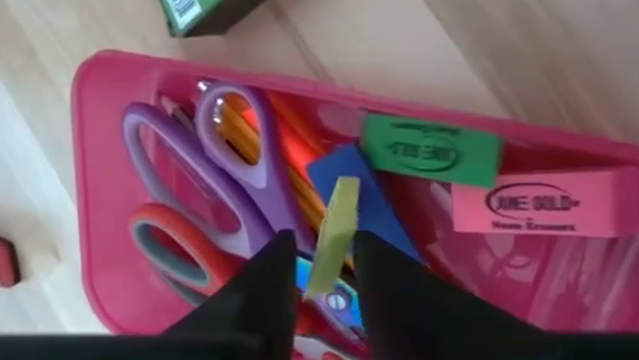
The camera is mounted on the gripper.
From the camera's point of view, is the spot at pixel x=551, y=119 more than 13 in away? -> Nope
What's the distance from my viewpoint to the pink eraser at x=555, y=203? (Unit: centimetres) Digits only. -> 13.0
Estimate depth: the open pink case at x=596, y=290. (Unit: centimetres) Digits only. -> 13.6
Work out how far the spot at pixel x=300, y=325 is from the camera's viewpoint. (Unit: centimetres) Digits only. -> 17.3
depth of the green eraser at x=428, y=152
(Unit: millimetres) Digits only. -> 141
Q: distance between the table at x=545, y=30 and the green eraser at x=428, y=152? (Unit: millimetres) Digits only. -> 49
